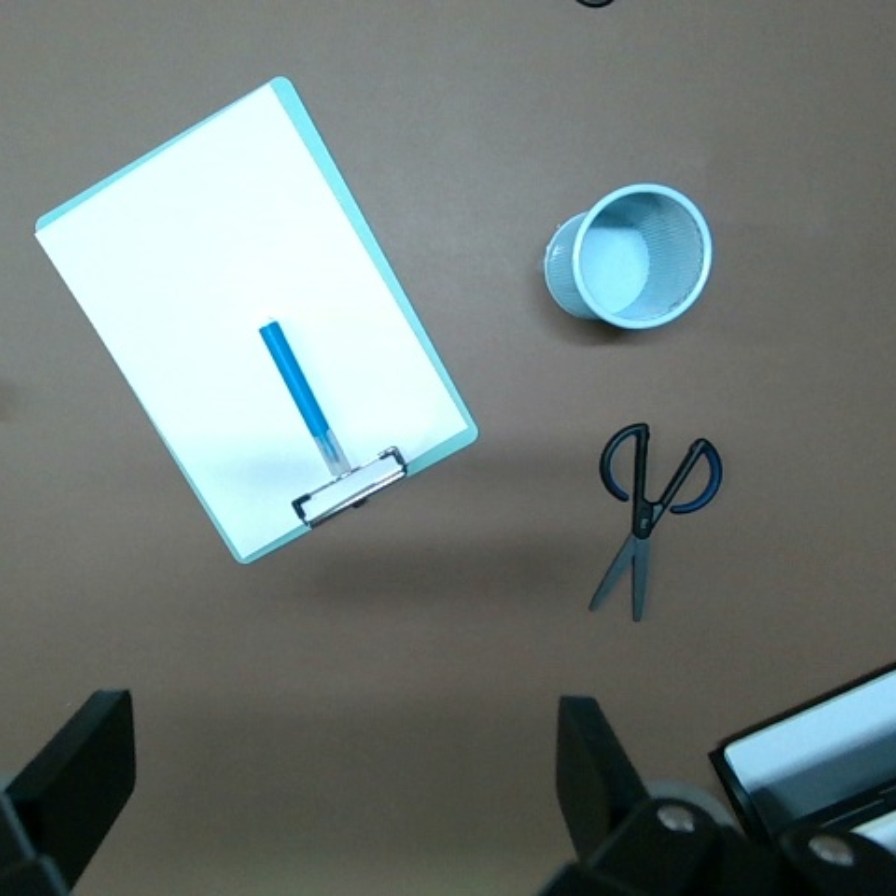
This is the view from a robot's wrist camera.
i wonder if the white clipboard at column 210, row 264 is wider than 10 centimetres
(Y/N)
Y.
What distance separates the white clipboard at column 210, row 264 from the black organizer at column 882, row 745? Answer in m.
~0.670 metres.
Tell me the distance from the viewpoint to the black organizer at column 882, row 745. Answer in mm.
~593 millimetres.
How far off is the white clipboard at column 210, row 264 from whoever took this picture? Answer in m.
~0.551 metres.
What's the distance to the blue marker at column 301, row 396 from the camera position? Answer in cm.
~55.5 centimetres.
